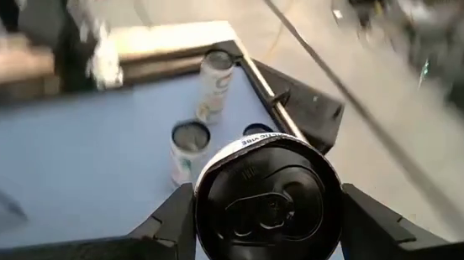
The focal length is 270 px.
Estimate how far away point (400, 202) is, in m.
1.62
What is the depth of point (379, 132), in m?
1.91
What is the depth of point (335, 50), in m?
2.36
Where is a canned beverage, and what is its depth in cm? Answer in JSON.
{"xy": [218, 62], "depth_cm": 47.3}
